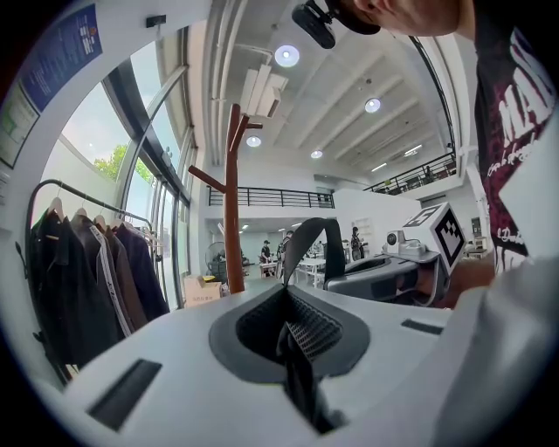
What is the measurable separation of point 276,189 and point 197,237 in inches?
138.97

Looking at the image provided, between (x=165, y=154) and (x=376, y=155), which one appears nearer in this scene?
(x=165, y=154)

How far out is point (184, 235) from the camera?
2990 mm

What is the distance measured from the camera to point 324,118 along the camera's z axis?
432.7 centimetres

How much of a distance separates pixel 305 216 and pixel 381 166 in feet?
18.77

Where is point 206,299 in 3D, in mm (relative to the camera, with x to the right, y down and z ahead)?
(-1494, 1558, 2216)

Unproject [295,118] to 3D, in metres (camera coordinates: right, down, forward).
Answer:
(0.567, -4.001, 4.294)

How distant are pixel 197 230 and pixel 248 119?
151.48 inches

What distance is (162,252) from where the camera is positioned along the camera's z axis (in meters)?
1.61

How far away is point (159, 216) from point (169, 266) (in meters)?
0.98

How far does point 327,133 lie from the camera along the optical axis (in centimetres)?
510.1

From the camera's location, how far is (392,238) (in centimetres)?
16.4

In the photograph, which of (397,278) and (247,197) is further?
(247,197)

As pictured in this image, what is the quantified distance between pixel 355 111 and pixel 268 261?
6.74 meters

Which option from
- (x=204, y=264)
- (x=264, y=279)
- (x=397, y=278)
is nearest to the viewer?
(x=397, y=278)

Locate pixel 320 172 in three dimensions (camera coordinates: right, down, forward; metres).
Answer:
(2.077, -2.567, 6.437)

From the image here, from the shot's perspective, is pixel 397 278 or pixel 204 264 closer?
pixel 397 278

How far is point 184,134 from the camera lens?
2.63m

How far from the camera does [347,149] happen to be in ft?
18.79

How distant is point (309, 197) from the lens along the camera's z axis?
600.0 centimetres

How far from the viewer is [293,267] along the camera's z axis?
114mm

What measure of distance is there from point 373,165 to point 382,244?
5.27 m

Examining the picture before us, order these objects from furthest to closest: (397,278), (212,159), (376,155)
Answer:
(376,155) → (212,159) → (397,278)
